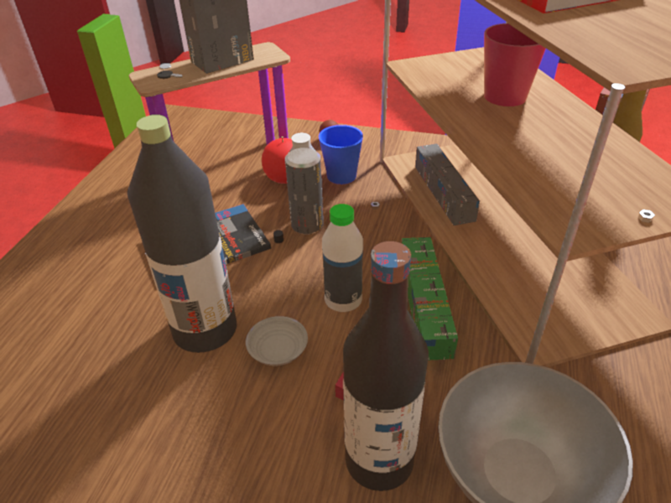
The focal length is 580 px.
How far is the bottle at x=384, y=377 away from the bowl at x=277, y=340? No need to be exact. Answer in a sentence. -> Going straight from the bottle at x=384, y=377 to the bowl at x=277, y=340 covers 30cm.
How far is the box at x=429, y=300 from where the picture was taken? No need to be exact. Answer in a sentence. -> Judging by eye, the box at x=429, y=300 is 76cm from the camera.
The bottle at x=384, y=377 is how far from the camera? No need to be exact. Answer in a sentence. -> From the viewpoint of this photo, the bottle at x=384, y=377 is 48cm away.
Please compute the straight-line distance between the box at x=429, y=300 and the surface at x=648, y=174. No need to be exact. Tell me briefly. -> Straight-line distance, the box at x=429, y=300 to the surface at x=648, y=174: 31cm.
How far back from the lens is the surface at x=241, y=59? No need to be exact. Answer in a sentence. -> The image puts the surface at x=241, y=59 at a depth of 96cm.
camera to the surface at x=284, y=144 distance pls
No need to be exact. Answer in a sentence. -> From where the picture was taken, the surface at x=284, y=144 is about 100cm away.
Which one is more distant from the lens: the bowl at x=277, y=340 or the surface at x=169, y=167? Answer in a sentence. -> Checking the bowl at x=277, y=340 against the surface at x=169, y=167, the farther from the camera turns out to be the bowl at x=277, y=340.
